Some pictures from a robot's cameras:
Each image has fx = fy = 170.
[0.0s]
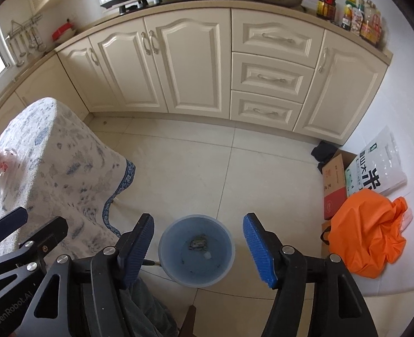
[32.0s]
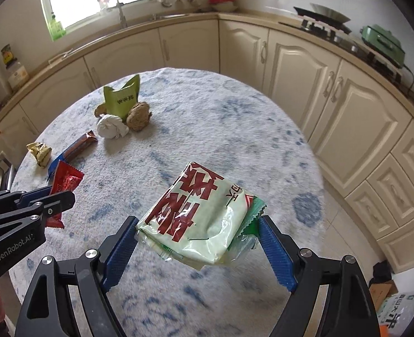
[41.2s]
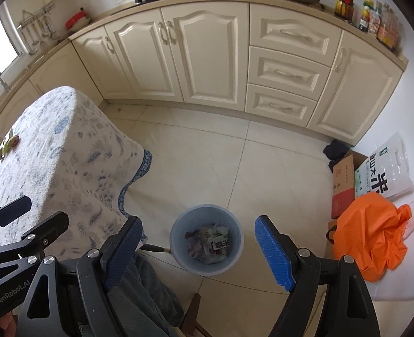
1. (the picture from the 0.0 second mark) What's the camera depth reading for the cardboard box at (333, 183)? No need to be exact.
736 millimeters from the camera.
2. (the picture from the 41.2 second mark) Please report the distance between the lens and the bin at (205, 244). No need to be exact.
Its depth is about 704 millimeters.
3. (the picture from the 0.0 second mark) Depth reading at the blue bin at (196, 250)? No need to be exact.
Roughly 712 millimeters.
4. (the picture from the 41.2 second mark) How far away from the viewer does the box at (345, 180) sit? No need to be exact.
It's roughly 702 millimeters from the lens.
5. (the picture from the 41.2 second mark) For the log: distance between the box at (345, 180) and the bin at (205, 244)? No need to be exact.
approx 789 millimeters
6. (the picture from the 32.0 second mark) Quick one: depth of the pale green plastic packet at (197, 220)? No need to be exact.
Roughly 104 millimeters from the viewpoint.
